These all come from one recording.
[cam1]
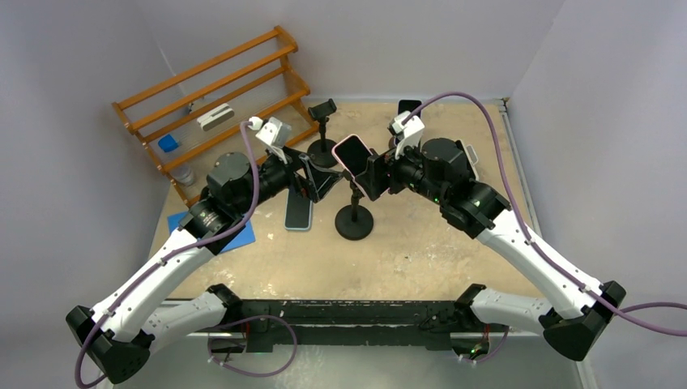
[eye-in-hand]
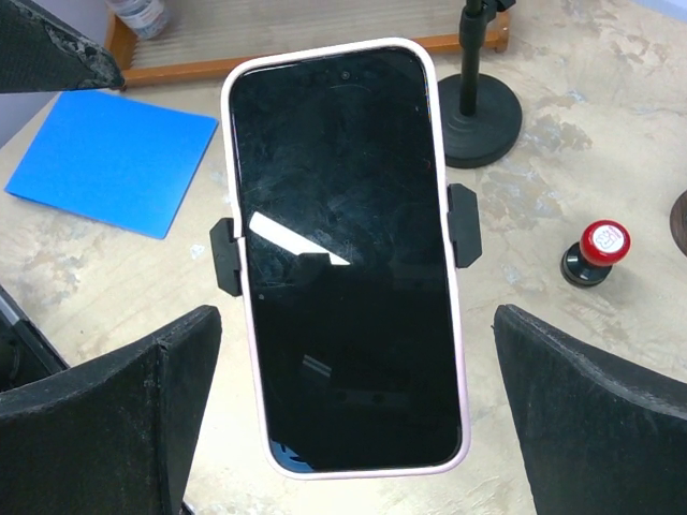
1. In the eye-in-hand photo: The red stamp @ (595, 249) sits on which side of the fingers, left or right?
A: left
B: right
B
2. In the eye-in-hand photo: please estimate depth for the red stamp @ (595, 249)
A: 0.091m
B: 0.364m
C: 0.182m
B
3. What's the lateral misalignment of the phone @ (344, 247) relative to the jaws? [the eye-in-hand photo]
0.005m left
